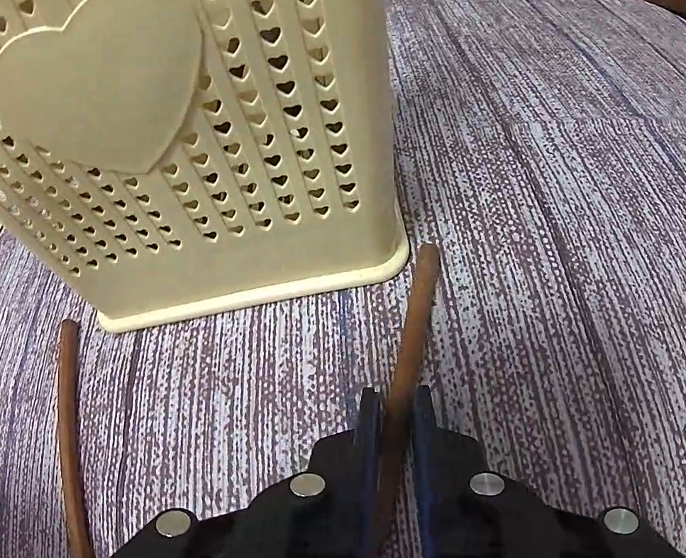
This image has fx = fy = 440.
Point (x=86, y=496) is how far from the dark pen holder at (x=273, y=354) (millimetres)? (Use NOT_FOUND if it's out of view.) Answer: NOT_FOUND
